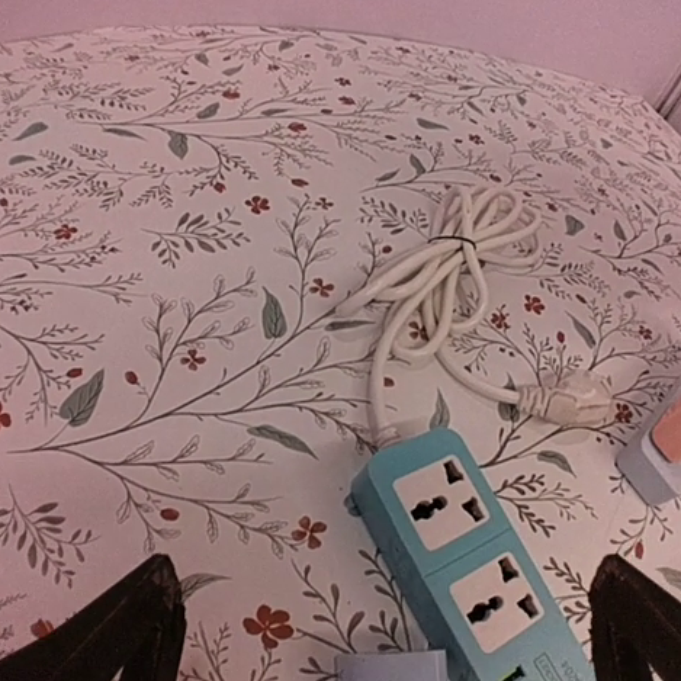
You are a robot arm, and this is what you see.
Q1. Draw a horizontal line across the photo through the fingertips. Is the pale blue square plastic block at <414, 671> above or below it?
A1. The pale blue square plastic block at <414, 671> appears below the fingertips in the photo.

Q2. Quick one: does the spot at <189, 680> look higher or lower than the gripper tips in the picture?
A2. The spot at <189, 680> is lower in the picture.

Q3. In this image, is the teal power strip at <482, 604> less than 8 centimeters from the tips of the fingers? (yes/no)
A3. No.

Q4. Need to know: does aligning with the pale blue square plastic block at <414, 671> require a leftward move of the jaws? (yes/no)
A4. No.

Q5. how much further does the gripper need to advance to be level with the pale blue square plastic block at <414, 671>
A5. It's 0.029 meters.

